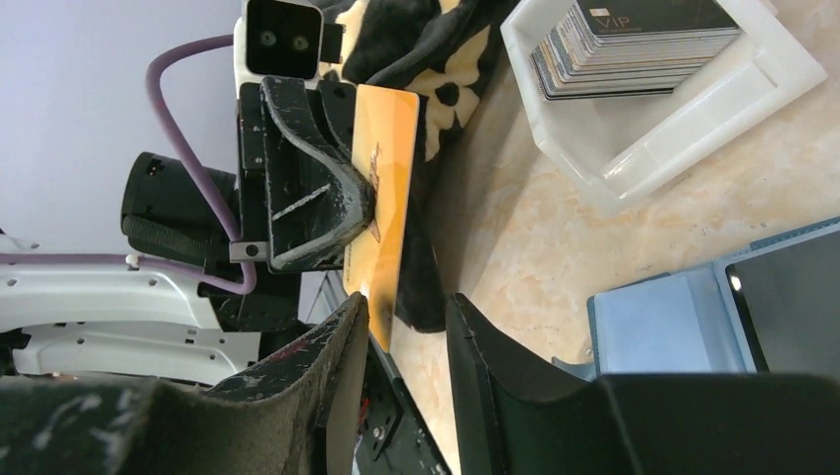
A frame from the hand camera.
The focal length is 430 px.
What is the current distance between the fingertips and the white tray seen at (727,101), in m?
0.191 meters.
find the forward offset of the yellow card seen at (386,106) from the fingertips along the gripper's axis
Give it in m.
0.039 meters.
Find the left/right offset of the yellow card seen at (386,106) relative to the tips of the gripper. Give it in m.
Left by 0.007 meters.
